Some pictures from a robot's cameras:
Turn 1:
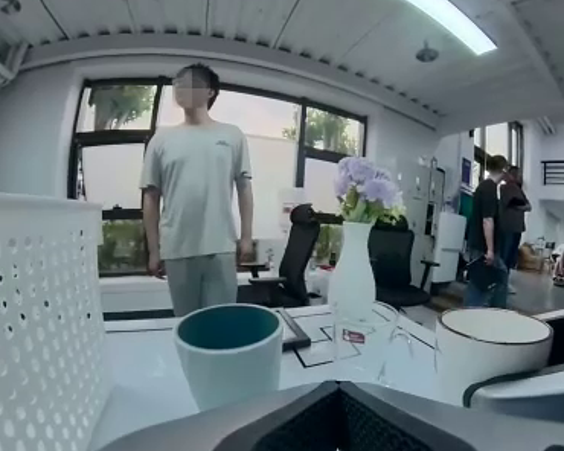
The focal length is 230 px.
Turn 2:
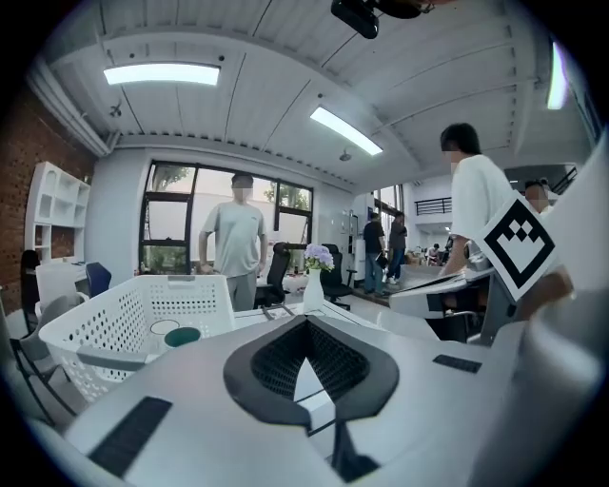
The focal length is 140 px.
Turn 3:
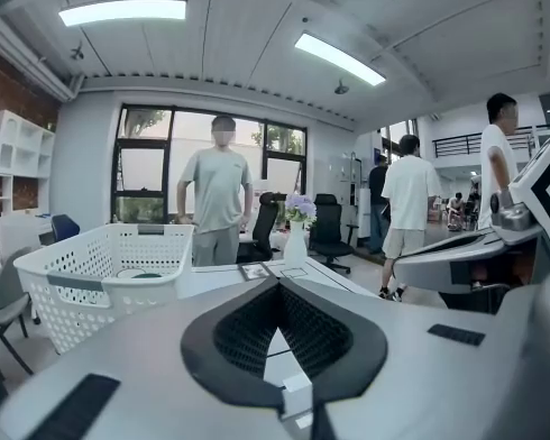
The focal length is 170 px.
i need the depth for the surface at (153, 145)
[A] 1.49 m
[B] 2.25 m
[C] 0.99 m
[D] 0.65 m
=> [B]
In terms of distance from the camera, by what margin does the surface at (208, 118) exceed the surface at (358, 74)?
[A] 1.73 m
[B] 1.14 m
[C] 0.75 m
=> [B]
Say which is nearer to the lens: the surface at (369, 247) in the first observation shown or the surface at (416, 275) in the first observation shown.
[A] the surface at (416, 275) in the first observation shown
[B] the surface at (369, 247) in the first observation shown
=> [B]
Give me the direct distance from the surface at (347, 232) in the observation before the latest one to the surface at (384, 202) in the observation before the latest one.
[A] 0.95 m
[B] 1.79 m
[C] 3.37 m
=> [C]
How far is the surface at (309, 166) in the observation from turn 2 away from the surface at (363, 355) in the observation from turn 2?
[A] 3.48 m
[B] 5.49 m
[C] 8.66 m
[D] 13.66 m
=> [A]
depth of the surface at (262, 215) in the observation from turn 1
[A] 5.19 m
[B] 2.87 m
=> [B]
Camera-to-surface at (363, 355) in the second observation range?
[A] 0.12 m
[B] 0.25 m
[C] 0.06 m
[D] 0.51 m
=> [C]
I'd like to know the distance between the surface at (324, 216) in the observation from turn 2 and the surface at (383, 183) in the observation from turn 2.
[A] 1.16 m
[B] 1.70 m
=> [B]
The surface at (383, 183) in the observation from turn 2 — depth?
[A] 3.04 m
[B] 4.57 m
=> [A]
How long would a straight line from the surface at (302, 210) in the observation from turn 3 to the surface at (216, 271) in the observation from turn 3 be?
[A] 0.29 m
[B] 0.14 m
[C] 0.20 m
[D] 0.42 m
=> [D]
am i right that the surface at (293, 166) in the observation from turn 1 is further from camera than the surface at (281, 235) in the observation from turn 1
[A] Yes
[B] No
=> [A]
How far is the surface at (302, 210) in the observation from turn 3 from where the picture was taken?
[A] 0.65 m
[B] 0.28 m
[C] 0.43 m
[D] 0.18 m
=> [A]
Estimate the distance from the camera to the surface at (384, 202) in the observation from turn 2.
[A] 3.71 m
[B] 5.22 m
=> [B]
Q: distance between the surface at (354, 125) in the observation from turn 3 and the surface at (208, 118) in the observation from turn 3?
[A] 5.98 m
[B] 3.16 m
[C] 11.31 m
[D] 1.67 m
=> [B]
